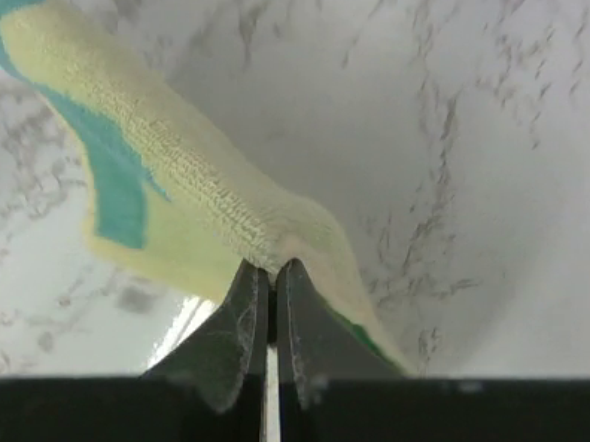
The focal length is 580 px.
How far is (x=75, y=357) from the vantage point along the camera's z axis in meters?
0.395

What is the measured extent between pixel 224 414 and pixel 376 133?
0.332 metres

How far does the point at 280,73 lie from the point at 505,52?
0.463ft

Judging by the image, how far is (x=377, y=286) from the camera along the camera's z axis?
356 mm

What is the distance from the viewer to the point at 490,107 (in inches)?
13.81

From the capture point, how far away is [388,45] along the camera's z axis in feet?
1.207

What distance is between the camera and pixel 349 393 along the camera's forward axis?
0.035 m

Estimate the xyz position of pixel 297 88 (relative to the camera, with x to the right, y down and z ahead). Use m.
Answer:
(0.002, -0.087, 0.379)

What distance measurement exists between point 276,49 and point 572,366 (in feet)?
0.861

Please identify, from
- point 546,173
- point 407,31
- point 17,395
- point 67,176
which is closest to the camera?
point 17,395

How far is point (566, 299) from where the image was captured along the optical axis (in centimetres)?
33.3

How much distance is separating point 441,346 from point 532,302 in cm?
5.7

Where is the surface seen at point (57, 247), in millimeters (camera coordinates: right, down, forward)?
(-167, 19, 406)

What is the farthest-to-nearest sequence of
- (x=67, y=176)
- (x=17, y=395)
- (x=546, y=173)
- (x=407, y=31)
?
(x=67, y=176), (x=407, y=31), (x=546, y=173), (x=17, y=395)

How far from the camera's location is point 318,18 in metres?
0.380

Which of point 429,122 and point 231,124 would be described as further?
point 231,124

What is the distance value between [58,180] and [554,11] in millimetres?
347

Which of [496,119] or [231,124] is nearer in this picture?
[496,119]

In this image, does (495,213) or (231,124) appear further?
(231,124)

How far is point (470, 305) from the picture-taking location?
344 millimetres

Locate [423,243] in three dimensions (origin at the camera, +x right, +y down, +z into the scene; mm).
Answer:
(77, 13, 352)

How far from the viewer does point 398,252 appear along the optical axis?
35.5 cm

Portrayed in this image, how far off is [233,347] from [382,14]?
12.84 inches
